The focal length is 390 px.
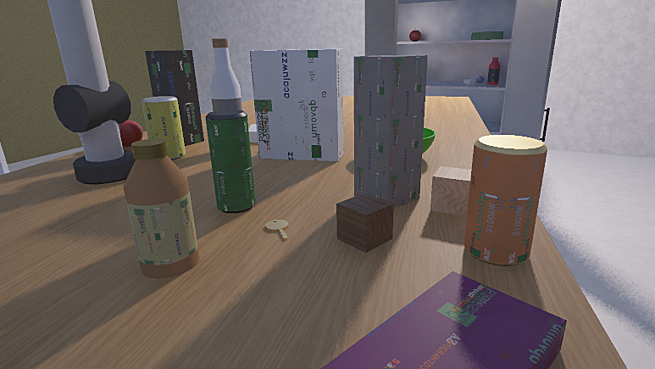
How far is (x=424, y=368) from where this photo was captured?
0.234m

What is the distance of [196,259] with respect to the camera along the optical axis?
0.408 metres

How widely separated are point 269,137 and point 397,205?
1.106 ft

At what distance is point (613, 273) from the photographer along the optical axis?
1.552 m

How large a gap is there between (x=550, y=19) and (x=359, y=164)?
136.7cm

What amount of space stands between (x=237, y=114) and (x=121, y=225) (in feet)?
0.683

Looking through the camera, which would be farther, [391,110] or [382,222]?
[391,110]

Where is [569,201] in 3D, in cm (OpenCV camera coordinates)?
(144.1, 9.9, 226.0)

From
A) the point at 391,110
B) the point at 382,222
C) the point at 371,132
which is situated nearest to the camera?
the point at 382,222

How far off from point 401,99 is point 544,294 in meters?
0.270

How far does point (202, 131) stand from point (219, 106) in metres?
0.167

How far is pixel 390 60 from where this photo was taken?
459mm

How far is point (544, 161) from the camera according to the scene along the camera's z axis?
13.99 inches

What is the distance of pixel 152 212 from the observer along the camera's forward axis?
0.363 metres

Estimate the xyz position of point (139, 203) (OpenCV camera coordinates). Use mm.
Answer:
(-173, 17, 360)

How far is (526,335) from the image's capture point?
10.10 inches

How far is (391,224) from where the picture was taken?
0.438 meters

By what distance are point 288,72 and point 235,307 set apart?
19.27 inches

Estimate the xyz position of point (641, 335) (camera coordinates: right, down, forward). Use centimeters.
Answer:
(101.4, 48.5, 122.4)

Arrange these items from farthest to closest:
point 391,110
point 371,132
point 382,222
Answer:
point 371,132, point 391,110, point 382,222

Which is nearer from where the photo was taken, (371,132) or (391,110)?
(391,110)

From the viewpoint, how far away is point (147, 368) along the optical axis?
0.279 meters
